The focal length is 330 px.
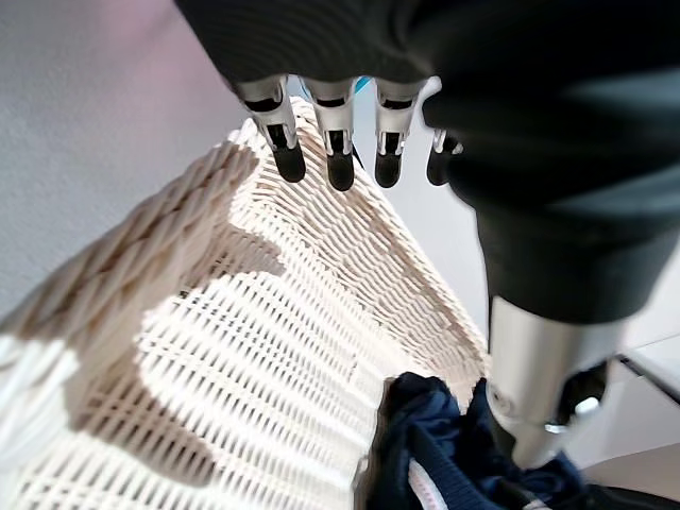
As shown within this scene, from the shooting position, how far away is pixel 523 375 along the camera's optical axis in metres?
0.07

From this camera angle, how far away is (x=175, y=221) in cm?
9.7

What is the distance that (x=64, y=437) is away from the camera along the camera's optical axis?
0.10 m

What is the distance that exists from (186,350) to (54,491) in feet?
0.20

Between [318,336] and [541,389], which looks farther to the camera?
[318,336]

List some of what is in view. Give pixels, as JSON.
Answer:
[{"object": "navy garment", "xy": [435, 445]}]

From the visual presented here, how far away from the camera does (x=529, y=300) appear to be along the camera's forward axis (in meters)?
0.06

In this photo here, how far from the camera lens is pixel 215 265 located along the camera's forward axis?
0.17 metres

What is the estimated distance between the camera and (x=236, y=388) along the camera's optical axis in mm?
161

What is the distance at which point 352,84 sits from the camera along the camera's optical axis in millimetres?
103

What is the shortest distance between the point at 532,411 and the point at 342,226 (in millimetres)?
178

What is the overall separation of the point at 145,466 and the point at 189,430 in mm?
19

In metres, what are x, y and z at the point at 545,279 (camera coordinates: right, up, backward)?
(0.035, -0.001, -0.058)

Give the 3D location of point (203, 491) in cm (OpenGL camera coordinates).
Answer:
(-5.8, -8.9, -13.4)

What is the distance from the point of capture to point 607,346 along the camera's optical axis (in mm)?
63

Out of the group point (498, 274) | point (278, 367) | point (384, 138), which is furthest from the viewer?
point (278, 367)

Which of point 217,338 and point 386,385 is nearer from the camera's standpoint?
point 217,338
